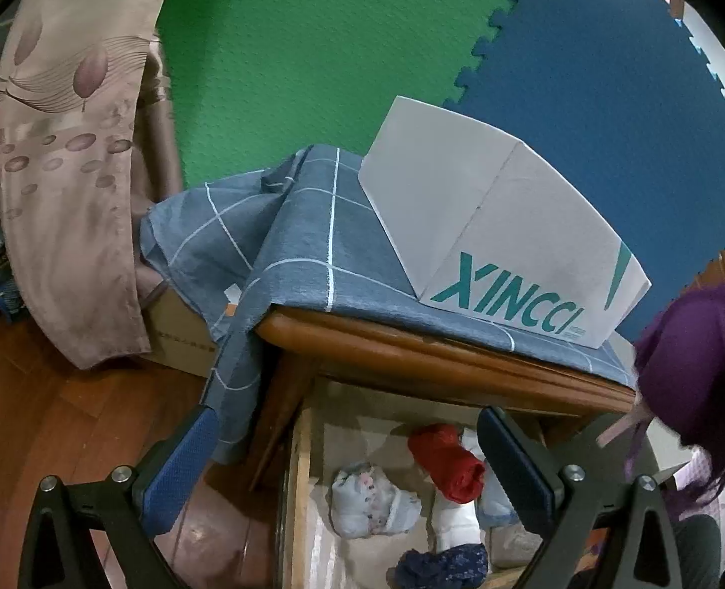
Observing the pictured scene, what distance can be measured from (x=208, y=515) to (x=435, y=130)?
0.60 m

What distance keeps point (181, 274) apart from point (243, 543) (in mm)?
455

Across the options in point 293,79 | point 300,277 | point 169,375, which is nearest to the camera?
point 300,277

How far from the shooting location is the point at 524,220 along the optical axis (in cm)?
15.5

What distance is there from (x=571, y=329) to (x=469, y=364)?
0.495 feet

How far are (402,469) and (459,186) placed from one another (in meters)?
0.32

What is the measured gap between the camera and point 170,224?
0.40m

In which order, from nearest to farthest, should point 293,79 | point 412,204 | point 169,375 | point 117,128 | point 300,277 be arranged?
point 300,277 → point 412,204 → point 117,128 → point 293,79 → point 169,375

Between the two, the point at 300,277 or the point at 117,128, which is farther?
the point at 117,128

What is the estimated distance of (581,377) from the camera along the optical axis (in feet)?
0.72

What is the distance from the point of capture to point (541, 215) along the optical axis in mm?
153

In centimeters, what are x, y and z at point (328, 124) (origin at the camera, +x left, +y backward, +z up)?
(5.7, -48.5, 30.4)

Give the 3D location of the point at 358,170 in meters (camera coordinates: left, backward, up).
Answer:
(0.005, -0.375, 0.161)

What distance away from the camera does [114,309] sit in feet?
1.29

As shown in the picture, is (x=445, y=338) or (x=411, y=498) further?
(x=411, y=498)

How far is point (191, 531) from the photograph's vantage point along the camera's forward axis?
33.3 cm

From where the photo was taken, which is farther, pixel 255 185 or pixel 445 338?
pixel 255 185

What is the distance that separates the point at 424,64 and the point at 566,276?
17.67 inches

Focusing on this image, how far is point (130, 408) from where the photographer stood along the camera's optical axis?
0.43 metres

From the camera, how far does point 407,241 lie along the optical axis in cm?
21.0

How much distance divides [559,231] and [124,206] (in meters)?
0.54

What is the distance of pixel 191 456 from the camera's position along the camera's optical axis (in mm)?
74

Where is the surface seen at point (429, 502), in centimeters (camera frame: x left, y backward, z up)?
(-8.4, -30.0, -24.6)
